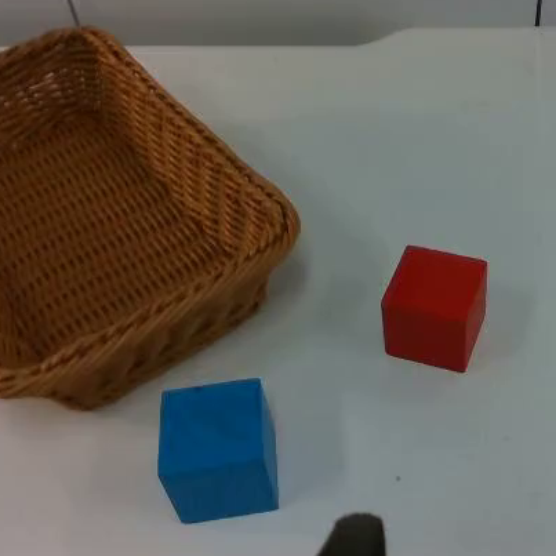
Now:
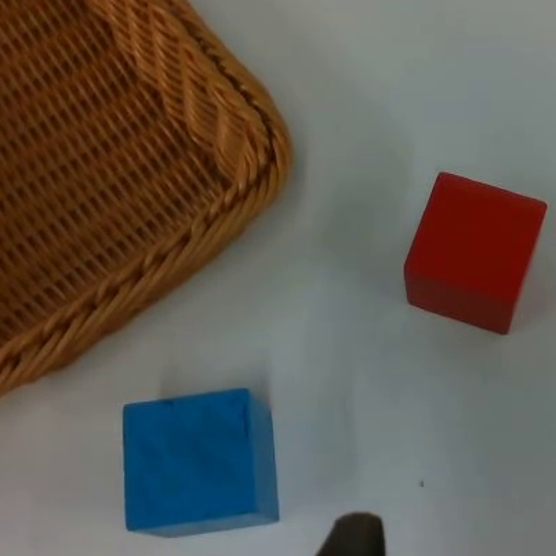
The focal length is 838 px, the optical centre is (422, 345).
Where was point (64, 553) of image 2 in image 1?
[93, 539]
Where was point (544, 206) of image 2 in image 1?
[484, 262]
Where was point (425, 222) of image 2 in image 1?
[397, 274]
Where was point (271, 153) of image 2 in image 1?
[284, 226]
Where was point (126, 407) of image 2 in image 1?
[163, 392]
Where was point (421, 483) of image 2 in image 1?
[398, 478]
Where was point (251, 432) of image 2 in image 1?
[261, 410]
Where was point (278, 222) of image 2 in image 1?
[285, 305]
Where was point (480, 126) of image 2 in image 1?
[440, 243]
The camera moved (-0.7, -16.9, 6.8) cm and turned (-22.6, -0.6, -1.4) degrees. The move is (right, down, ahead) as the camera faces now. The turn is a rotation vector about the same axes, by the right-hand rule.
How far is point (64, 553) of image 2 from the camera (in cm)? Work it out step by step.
In image 1: (93, 539)
Lens distortion: small
Without the rotation = (93, 539) rotated by (22.6, 0.6, 1.4) degrees = (106, 196)
Disparity in y = 196 - 553 = -357 px
Pixels from centre = 196 - 345 = -149 px
Depth = (focal length * move down - pixels from centre * move ahead) / disparity = (838 * (-16.9) - (-149) * 6.8) / (-357) = (-14162.2 - (-1013.2)) / (-357) = -13149 / (-357) = 36.8 cm
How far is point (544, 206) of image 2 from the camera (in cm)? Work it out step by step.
In image 1: (484, 262)
Lens distortion: small
Without the rotation = (484, 262) rotated by (22.6, 0.6, 1.4) degrees = (508, -104)
Disparity in y = -104 - 206 = -310 px
Pixels from centre = -104 - 345 = -449 px
Depth = (focal length * move down - pixels from centre * move ahead) / disparity = (838 * (-16.9) - (-449) * 6.8) / (-310) = (-14162.2 - (-3053.2)) / (-310) = -11109 / (-310) = 35.8 cm
